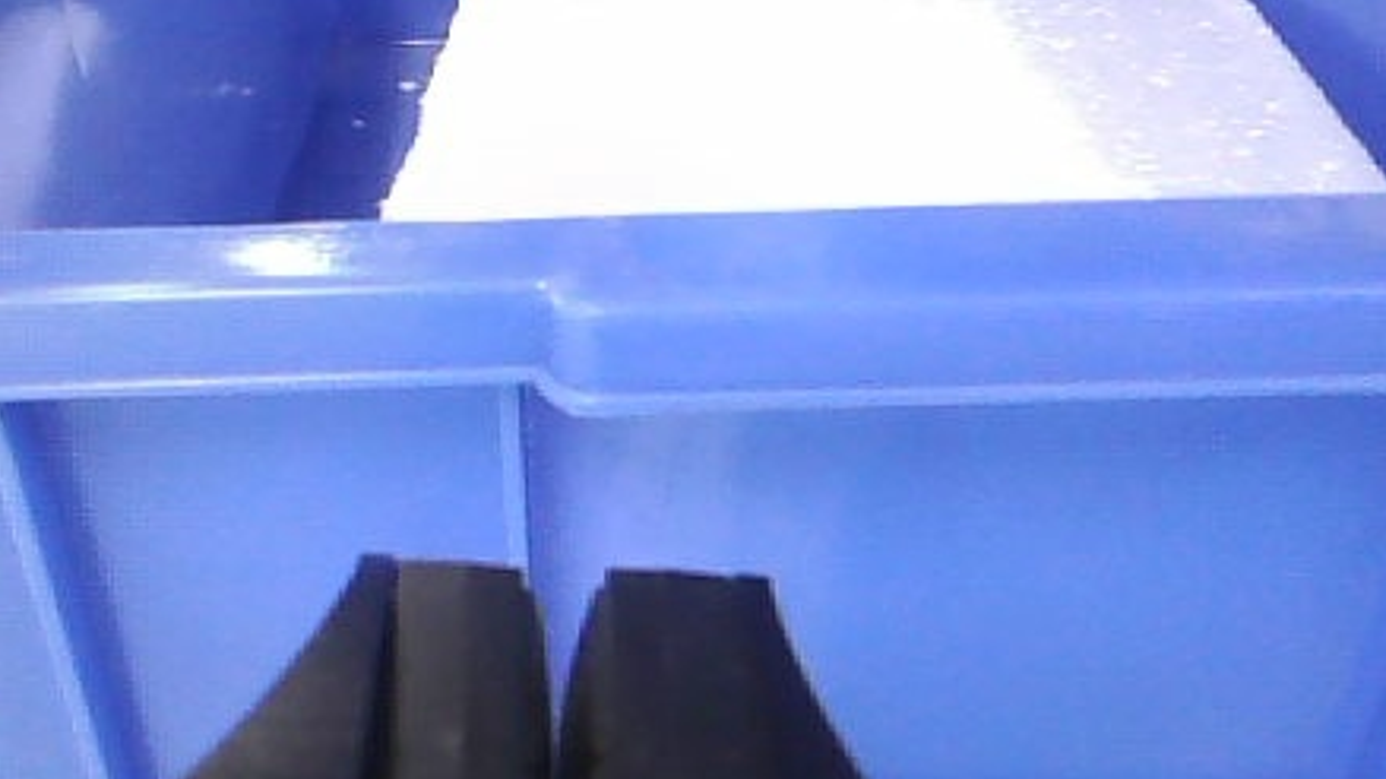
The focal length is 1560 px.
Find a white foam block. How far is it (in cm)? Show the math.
Position in the image: (599, 87)
Edge pixels: (424, 95), (1297, 66)
Apparent span = √((1297 − 424)² + (95 − 66)²) = 873 px
True span ≈ 24.3 cm
Distance = focal length × true span / apparent span = 1560 × 24.3 / 873 = 43.4 cm
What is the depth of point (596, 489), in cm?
21.1
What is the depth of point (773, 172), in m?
0.396
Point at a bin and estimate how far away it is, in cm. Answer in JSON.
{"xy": [1156, 511], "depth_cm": 21.6}
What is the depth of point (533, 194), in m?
0.395
